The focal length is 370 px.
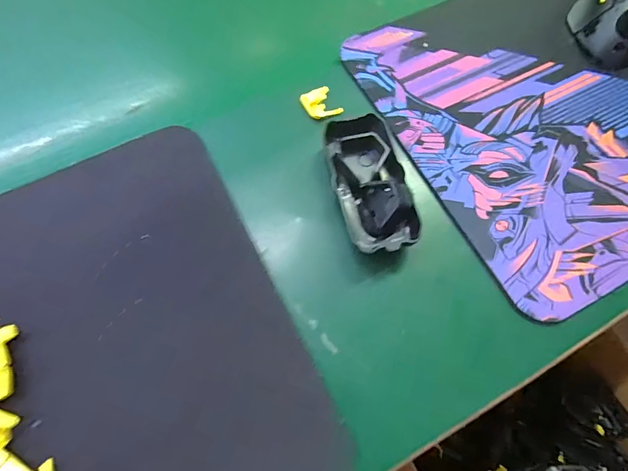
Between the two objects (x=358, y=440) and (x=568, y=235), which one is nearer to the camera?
(x=358, y=440)

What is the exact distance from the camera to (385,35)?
1.176ft

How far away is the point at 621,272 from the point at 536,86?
0.570 ft

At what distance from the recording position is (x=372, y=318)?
0.273 m

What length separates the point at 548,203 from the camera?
0.972ft

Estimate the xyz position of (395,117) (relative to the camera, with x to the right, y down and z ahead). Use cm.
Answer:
(7.1, -10.3, 32.4)

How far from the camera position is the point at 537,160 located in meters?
0.310

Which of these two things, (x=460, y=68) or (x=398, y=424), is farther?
(x=460, y=68)

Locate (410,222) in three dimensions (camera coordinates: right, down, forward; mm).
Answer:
(69, -10, 267)

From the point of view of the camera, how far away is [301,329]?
0.866ft

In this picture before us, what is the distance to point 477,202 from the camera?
0.969 feet

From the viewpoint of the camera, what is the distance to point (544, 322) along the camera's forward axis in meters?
0.264

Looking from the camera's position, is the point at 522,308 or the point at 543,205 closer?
the point at 522,308

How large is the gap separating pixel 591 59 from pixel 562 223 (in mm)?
178

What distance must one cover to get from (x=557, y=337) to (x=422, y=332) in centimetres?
9.3

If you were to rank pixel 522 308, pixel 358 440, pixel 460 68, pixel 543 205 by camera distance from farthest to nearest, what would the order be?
pixel 460 68
pixel 543 205
pixel 522 308
pixel 358 440

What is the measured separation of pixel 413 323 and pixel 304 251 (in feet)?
0.318

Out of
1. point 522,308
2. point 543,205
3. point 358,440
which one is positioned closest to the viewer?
point 358,440

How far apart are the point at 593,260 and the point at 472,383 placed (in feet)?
0.435

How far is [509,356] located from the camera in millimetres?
259

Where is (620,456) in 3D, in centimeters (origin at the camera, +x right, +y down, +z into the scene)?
(54.5, 39.3, 66.5)

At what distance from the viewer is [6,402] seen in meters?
0.240

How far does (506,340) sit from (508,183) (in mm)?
124
